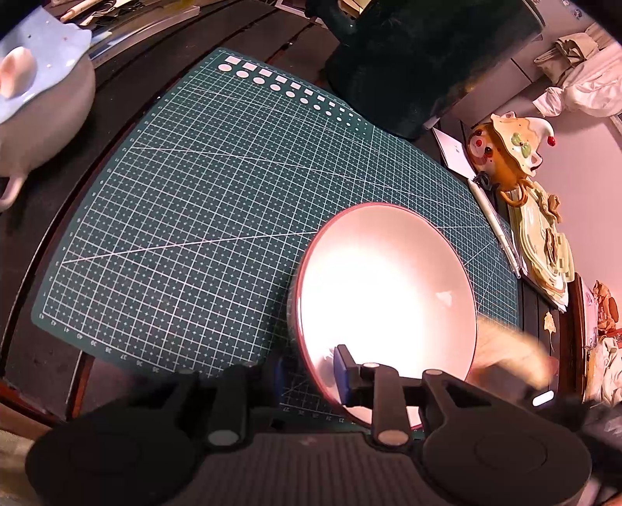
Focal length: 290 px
In this picture, how far from the camera is the green cutting mat at (202, 202)? Give it in centimetres. Return JSON.
Answer:
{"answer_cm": 17.6}
Pick the nearer of the dark green kettle at (420, 58) and the bowl at (385, 296). Return JSON.
Answer:
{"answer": "bowl"}
What's the depth to the spot at pixel (337, 393)? Give it in centimetres. Return JSON.
Answer:
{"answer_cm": 12.5}
